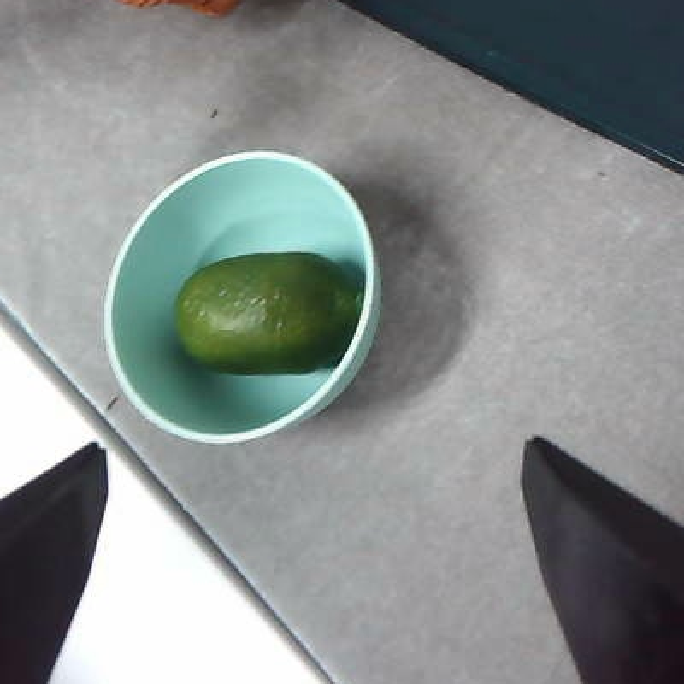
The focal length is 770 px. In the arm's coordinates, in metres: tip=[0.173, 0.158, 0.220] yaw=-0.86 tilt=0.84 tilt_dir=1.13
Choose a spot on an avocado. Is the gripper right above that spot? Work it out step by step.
Avocado: pixel (267, 315)
Spot straight below the gripper: (527, 536)
Gap right in the image ≈ -0.083 m
Gap up in the image ≈ 0.080 m
Image right, in the arm's axes = (cos(yaw), sin(yaw)) = (cos(-0.86), sin(-0.86)) = (0.652, -0.758)
Image up, in the arm's axes = (-sin(yaw), cos(yaw)) = (0.758, 0.652)
Move = gap right × image right + gap up × image up = -0.083 × (0.652, -0.758) + 0.080 × (0.758, 0.652) = (0.007, 0.115) m
Target = tip + move = (0.173, 0.158) + (0.007, 0.115) = (0.180, 0.273) m
Length of the move = √(0.007² + 0.115²) = 0.115 m
Lined up (within 0.02 m)? 0.115 ≥ 0.02, so no
